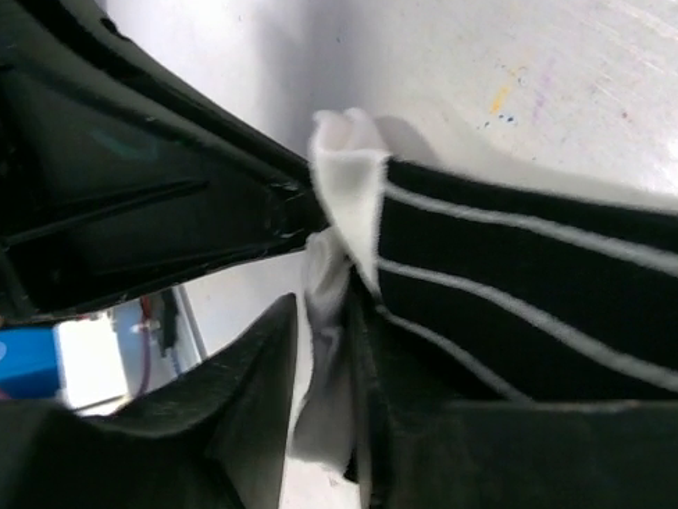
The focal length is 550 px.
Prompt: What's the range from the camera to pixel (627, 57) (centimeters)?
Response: Around 7.7 centimeters.

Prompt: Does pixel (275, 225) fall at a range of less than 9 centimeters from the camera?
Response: No

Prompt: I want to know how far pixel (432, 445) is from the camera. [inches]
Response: About 1.7 inches from the camera.

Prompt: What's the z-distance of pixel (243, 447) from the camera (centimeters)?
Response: 9.4 centimeters.

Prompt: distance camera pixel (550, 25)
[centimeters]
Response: I'd say 8.7 centimeters.

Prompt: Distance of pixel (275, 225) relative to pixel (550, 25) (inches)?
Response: Around 3.2 inches.

